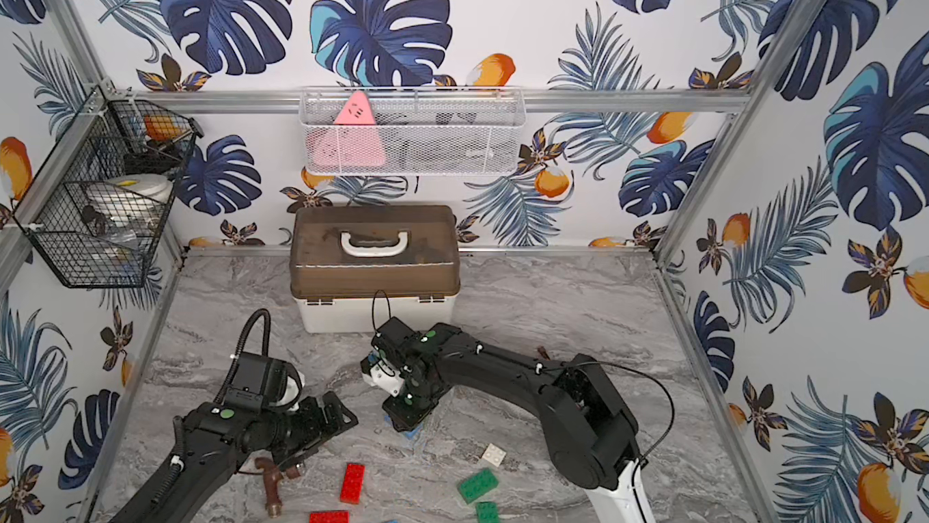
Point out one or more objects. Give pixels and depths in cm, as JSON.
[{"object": "small white lego brick", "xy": [493, 454], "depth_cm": 90.4}, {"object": "red lego brick upright", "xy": [350, 487], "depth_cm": 86.7}, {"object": "red lego brick flat", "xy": [320, 521], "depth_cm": 83.2}, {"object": "brown lidded storage box", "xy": [341, 279], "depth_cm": 97.2}]
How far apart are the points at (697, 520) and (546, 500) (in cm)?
24.7
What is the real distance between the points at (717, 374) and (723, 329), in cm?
10.1
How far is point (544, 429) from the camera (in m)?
0.565
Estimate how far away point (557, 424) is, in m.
0.540
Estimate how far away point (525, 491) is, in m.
0.880
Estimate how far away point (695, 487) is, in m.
0.883
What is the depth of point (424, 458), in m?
0.916
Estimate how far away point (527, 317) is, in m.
1.122
